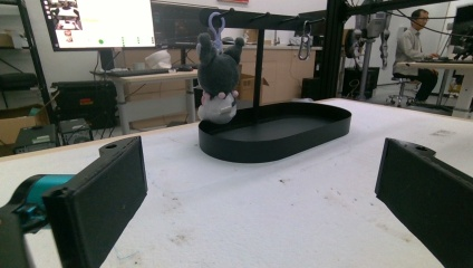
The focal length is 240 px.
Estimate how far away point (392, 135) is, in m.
0.41
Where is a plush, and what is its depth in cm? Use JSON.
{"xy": [219, 78], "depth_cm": 34.0}
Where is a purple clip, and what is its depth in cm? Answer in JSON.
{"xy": [215, 22], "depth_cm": 34.2}
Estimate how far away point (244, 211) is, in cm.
21.6
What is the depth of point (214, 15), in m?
0.33
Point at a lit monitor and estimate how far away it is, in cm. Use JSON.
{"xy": [100, 21], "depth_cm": 142.8}
